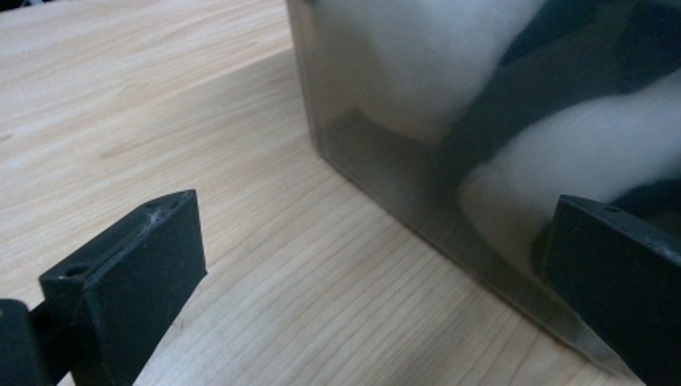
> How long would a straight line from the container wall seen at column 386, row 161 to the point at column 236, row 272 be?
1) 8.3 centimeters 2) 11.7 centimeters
1
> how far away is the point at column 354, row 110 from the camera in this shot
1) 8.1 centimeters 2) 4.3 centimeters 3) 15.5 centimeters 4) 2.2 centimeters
3
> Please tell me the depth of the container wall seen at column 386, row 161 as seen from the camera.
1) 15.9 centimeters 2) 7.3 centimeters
1
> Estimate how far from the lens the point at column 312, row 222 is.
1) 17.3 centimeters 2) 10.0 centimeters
1
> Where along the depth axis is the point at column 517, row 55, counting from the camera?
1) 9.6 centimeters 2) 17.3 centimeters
1
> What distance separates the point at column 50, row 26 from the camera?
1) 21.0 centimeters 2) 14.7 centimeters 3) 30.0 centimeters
3
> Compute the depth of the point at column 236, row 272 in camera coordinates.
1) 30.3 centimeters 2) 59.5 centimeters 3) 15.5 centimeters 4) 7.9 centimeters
3
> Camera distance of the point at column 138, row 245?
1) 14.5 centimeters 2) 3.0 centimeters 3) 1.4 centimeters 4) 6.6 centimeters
4
